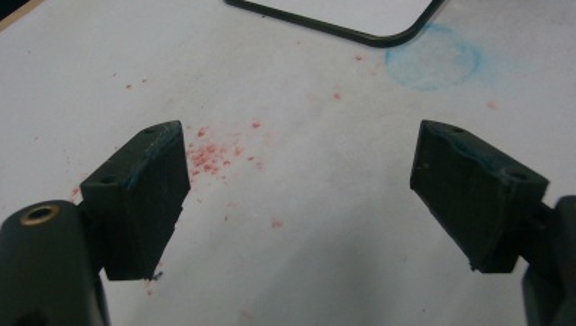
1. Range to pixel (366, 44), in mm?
around 182 mm
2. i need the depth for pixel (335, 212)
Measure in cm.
around 13.6 cm
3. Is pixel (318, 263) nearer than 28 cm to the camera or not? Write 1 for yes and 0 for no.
1
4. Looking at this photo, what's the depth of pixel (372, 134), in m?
around 0.151 m
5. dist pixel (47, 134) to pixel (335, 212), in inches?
around 8.1 in
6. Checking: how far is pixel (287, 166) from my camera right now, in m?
around 0.154 m
